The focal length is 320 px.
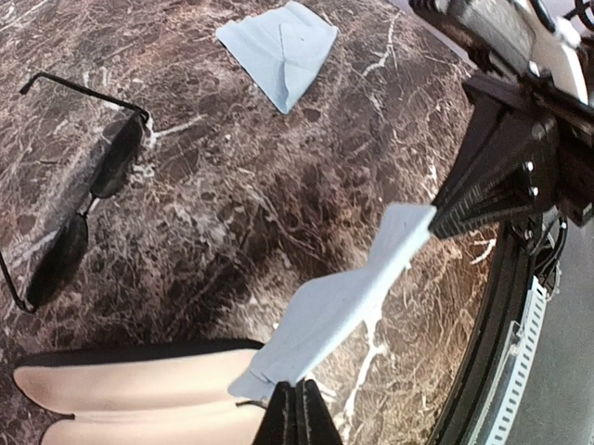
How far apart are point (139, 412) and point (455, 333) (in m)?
0.264

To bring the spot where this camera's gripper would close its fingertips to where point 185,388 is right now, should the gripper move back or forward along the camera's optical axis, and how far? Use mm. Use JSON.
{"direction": "forward", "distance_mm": 72}

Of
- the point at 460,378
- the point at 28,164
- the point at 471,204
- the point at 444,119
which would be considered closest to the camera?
the point at 471,204

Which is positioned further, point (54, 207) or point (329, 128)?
point (329, 128)

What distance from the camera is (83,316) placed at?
0.570ft

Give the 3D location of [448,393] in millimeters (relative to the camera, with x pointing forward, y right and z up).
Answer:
(237, 145, -154)

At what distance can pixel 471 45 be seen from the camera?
10.3 centimetres

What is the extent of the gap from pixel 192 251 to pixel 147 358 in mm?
86

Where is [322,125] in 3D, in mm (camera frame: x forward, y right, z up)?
(269, 29, 86)

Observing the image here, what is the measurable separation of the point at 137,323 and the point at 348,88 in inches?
10.83

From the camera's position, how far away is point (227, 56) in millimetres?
261

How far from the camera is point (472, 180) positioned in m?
0.143

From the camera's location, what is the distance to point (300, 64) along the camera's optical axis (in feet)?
0.892

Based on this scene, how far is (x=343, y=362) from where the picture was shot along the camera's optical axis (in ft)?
0.716

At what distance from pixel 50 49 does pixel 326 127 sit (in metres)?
0.276

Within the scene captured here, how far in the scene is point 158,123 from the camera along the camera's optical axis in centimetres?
22.4

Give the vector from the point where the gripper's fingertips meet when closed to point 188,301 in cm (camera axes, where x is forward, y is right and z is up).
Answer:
(10.7, -6.8, 0.3)

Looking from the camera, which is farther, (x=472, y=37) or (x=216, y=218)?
(x=216, y=218)

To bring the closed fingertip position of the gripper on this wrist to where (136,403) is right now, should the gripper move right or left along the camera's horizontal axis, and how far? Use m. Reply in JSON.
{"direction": "left", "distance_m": 0.096}

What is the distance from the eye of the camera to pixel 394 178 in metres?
0.278

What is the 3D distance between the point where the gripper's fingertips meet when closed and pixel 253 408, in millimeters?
111

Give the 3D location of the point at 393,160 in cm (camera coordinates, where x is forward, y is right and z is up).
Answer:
(28.3, 9.8, 5.9)

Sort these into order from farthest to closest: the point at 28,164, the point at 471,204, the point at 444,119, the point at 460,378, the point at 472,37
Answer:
the point at 444,119, the point at 460,378, the point at 28,164, the point at 471,204, the point at 472,37

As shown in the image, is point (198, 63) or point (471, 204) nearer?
point (471, 204)

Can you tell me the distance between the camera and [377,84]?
0.307 m

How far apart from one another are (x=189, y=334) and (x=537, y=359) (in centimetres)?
38.8

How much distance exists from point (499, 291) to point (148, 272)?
0.335 m
